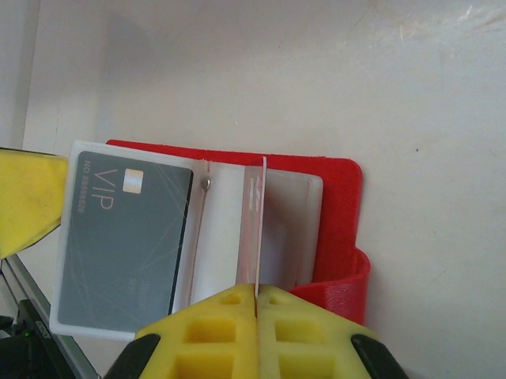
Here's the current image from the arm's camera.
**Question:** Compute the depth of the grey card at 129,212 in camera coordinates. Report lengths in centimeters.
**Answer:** The grey card at 129,212 sits about 14.7 cm away.

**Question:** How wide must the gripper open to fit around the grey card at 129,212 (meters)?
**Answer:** 0.052 m wide.

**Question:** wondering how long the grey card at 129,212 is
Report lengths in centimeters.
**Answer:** 8.3 cm or so.

